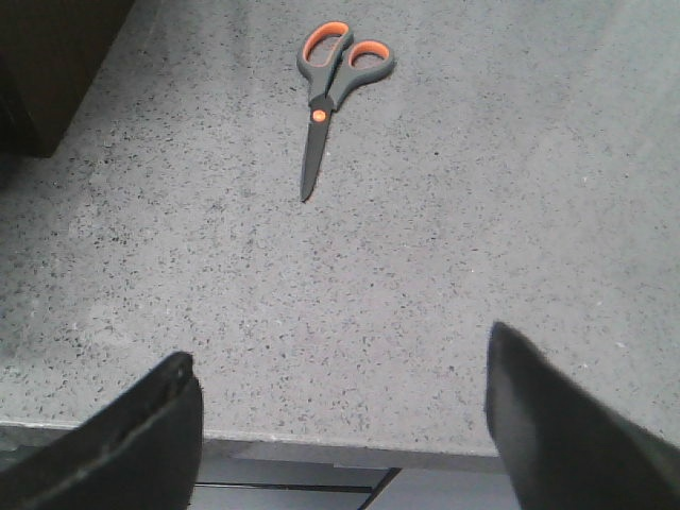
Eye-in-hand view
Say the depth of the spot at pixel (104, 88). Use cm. 39.0
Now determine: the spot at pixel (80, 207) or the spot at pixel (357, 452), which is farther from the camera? spot at pixel (80, 207)
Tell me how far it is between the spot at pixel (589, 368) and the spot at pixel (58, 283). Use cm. 30.8
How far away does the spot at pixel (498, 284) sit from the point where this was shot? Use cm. 33.4
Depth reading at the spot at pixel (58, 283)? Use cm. 29.7
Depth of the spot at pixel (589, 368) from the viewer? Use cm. 30.7
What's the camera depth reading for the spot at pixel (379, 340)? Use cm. 30.1
